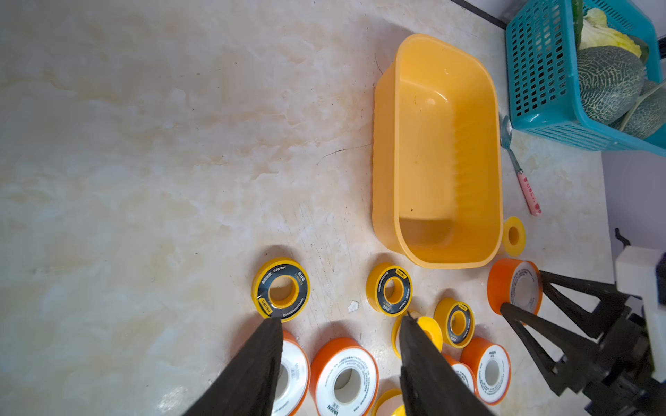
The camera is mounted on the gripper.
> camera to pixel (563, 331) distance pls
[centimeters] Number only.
22.1
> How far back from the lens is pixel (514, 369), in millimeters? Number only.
362
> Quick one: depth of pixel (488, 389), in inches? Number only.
12.1
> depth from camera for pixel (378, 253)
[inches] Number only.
11.2
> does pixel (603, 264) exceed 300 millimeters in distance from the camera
Yes
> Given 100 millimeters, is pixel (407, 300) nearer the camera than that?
No
